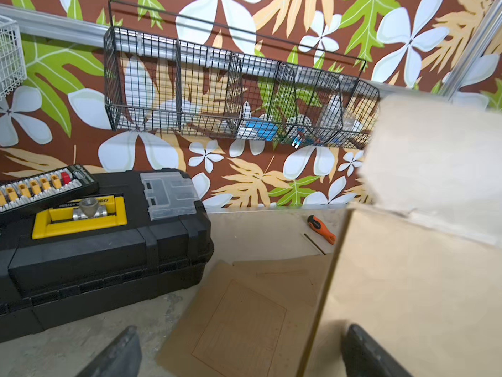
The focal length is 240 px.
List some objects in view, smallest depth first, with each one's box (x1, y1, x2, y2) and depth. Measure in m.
- black wire basket: [104, 24, 380, 149]; 0.503 m
- orange screwdriver: [307, 215, 336, 245]; 0.744 m

